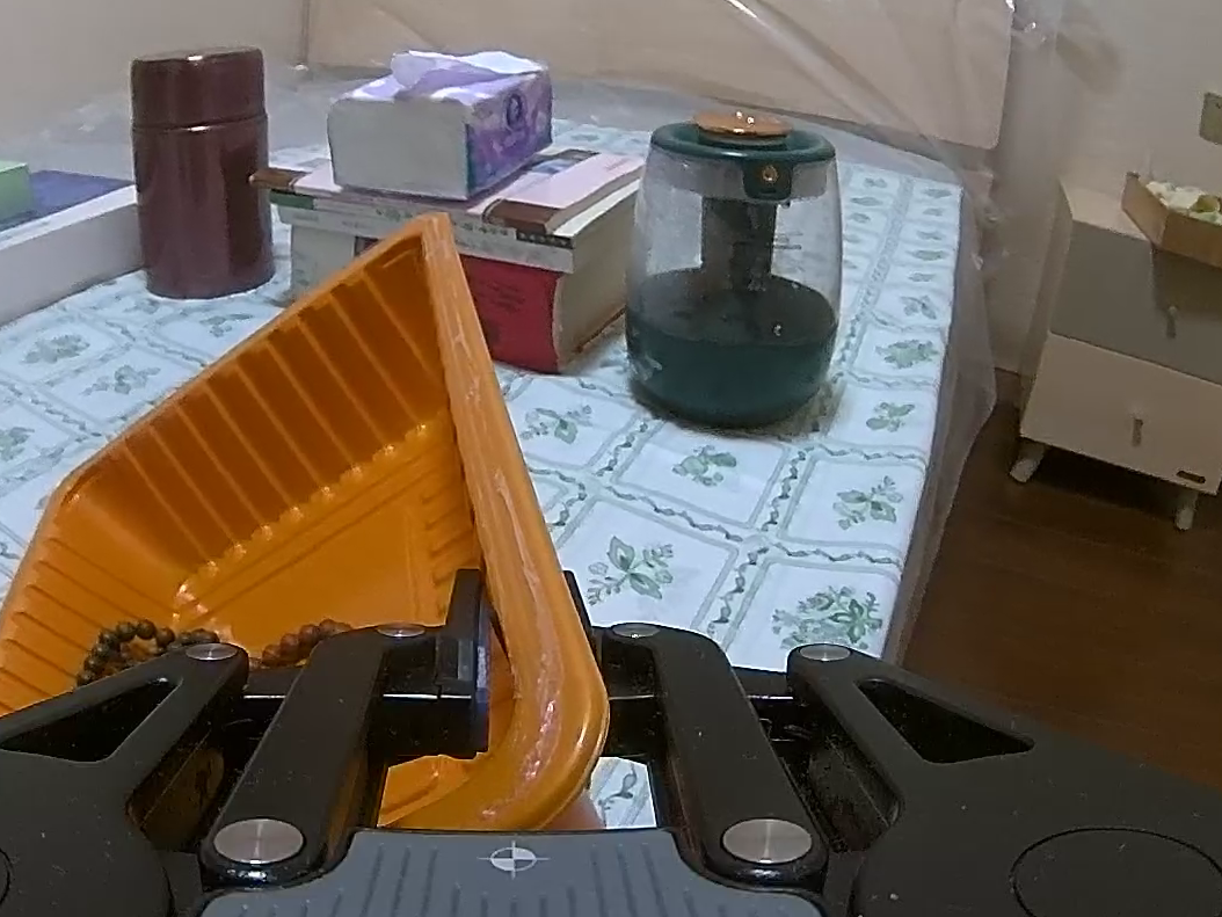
Could a parallel gripper set to 20 cm close around the green humidifier at (733, 276)? Answer yes or no.

Yes

i need the depth for the nightstand at (1141, 371)

~111.1 cm

the orange plastic tray at (281, 496) vs the tissue pack at (444, 138), which is further away

The tissue pack

How long is the green humidifier at (733, 276), as best you can tell?

~16.5 cm

